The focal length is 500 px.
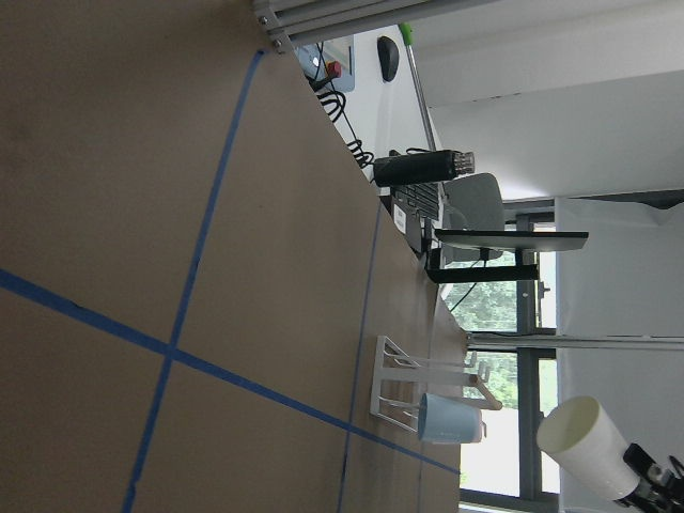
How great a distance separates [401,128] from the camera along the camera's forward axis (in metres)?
1.57

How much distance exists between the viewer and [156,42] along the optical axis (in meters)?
0.44

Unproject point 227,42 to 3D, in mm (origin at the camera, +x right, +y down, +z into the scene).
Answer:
(-125, -235, 538)

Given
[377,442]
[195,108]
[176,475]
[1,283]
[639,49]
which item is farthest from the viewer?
[639,49]

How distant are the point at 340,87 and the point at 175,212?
71.7 cm

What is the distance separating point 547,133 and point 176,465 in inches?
99.38

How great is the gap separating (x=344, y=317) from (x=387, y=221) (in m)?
0.29

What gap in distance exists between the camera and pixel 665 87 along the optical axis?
2123 millimetres

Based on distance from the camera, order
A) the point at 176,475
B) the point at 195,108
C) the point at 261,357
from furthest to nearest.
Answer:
the point at 261,357 → the point at 195,108 → the point at 176,475

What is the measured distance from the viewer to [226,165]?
543 millimetres

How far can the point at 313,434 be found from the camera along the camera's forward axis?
0.74 m

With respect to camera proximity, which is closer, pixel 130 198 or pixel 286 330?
pixel 130 198

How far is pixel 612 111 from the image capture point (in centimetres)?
231.0

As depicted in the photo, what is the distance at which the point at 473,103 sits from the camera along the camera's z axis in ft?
7.96

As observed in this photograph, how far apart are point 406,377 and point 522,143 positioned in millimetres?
2084

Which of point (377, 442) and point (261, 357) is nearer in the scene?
point (261, 357)

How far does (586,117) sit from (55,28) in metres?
2.50

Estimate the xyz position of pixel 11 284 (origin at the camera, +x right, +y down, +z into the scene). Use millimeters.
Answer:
(-214, 16, 320)

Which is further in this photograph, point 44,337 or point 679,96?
point 679,96

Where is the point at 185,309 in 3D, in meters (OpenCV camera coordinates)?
(-0.151, 0.048, 0.476)

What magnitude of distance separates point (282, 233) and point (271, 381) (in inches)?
7.67

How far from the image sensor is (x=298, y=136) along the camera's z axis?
0.72 meters

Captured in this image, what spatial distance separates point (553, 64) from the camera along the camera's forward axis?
88.64 inches
